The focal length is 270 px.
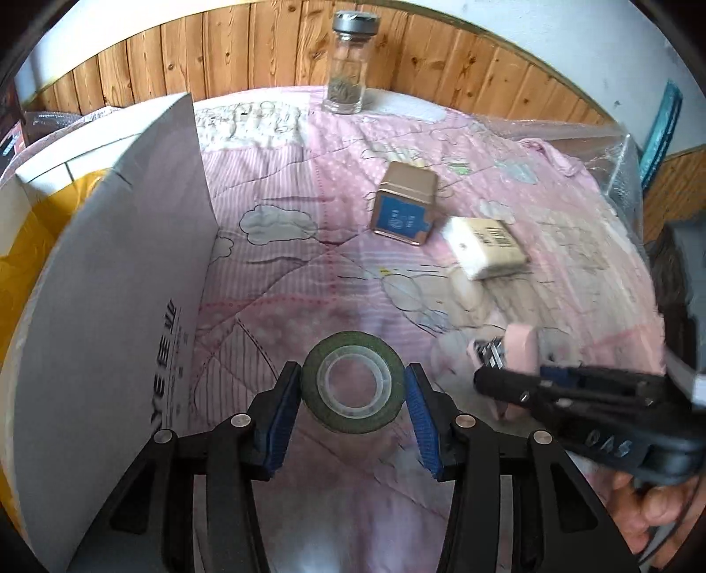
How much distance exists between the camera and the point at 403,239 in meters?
0.222

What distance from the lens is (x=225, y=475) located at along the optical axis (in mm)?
52

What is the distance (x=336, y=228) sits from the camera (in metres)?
0.219

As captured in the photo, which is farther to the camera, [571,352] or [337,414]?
[571,352]

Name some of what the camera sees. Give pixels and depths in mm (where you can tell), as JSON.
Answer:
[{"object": "pink cartoon-printed quilt", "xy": [309, 247], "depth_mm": 204}, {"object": "gold tin", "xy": [404, 207], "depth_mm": 197}, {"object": "tape roll", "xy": [353, 381], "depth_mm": 117}, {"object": "cardboard box", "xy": [110, 282]}]

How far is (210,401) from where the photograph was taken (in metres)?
0.135

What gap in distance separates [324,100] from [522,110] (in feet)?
1.459

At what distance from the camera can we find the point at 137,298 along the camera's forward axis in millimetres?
83

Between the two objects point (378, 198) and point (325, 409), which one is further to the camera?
point (378, 198)

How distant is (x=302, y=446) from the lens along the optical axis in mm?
131

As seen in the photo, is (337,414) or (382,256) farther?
(382,256)

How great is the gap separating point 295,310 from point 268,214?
0.320 ft

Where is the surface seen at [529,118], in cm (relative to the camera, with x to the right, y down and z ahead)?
(41.4, -42.2, 42.8)

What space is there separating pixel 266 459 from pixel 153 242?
0.330ft

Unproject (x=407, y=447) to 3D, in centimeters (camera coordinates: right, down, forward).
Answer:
(3.1, 8.6, 13.8)

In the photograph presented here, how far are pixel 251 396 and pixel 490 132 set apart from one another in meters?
0.640

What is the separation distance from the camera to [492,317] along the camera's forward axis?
0.637ft

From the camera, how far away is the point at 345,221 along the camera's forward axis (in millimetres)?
225
